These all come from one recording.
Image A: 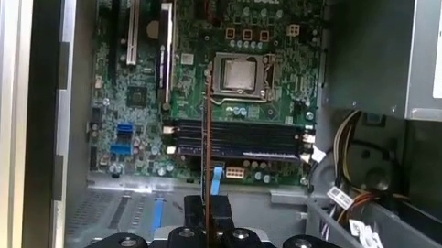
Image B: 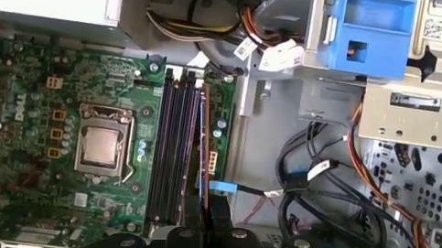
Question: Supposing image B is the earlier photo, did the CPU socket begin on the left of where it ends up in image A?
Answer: Yes.

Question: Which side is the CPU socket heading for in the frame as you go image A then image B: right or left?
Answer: Left.

